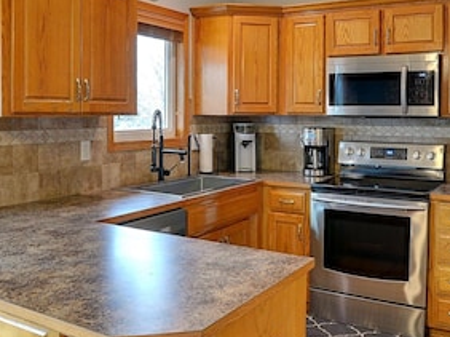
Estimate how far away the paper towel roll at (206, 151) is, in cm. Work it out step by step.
Edges: (205, 133), (206, 173)
True span: about 32.6 cm
Span in the image = sqrt((206 - 205)^2 + (173 - 133)^2) = 40 px
Focal length: about 500 px
Depth = focal length * true span / span in the image = 500 * 32.6 / 40 = 407.5 cm
